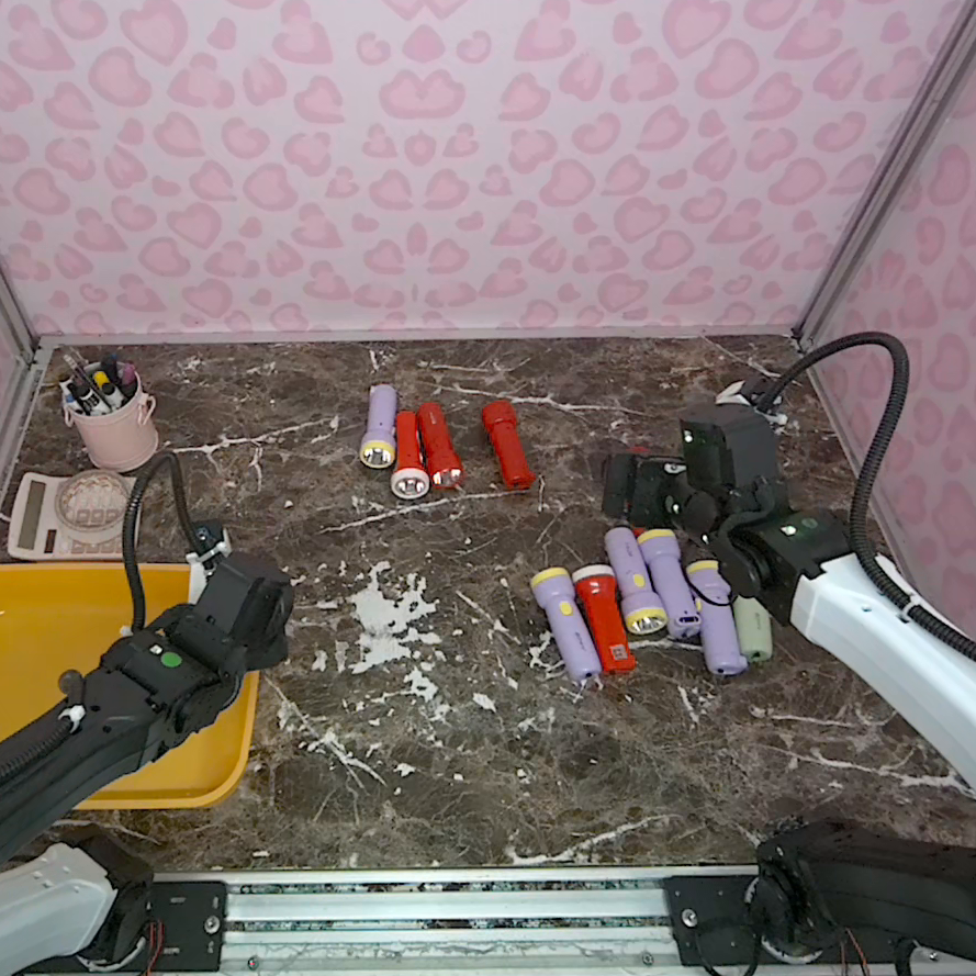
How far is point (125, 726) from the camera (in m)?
0.552
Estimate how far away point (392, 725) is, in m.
0.871
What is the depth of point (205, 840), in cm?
80.1
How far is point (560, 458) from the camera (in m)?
1.092
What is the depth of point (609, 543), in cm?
98.6
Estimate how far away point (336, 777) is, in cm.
83.7
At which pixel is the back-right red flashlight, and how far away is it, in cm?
(498, 416), 109.9 cm
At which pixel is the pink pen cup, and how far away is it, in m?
(121, 439), 1.056 m
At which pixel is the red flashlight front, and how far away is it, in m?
(602, 604), 0.929 m
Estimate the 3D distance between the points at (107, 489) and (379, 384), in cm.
38.8
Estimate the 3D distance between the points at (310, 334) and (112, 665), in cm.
74.5
